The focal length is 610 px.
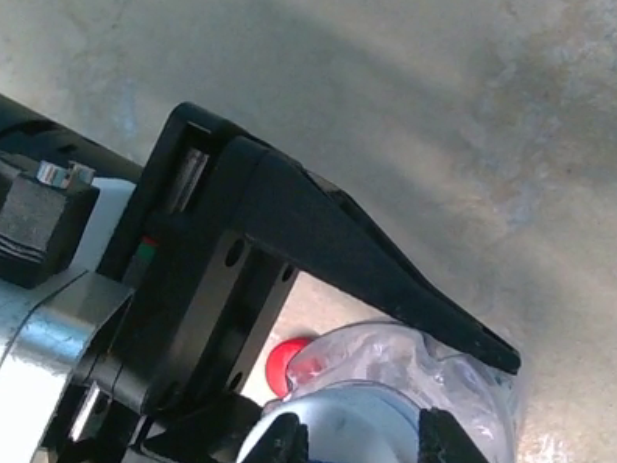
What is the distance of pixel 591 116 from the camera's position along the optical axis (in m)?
0.261

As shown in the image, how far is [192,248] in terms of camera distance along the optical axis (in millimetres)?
146

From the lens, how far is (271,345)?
30.2 cm

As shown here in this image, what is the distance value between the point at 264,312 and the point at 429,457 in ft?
0.381

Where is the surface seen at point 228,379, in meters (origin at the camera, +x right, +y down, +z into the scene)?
(-0.025, 0.047, 0.195)

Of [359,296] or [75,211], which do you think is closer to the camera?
[75,211]

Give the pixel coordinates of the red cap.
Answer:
(279,362)

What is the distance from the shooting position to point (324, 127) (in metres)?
0.309

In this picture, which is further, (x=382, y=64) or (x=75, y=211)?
(x=382, y=64)

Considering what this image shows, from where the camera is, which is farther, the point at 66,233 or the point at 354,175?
the point at 354,175

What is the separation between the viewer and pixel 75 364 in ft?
0.294

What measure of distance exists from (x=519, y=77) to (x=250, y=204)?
0.601ft

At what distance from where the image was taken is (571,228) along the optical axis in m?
0.258

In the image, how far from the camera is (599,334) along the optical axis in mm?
249

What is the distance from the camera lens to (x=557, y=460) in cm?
25.0

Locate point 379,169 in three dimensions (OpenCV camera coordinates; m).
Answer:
(0.035, -0.030, 0.296)

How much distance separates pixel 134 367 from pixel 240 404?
0.062m

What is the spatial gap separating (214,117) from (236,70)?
19.1 centimetres
